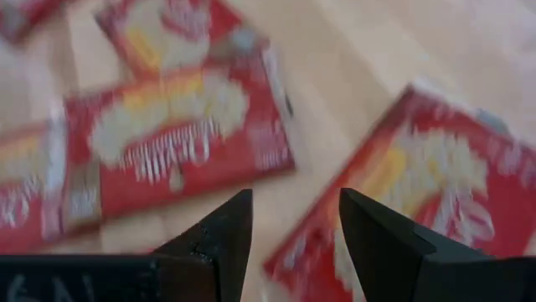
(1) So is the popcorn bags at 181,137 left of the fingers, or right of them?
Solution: Left.
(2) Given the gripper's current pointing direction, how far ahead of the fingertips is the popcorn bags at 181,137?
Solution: 8.5 centimeters.
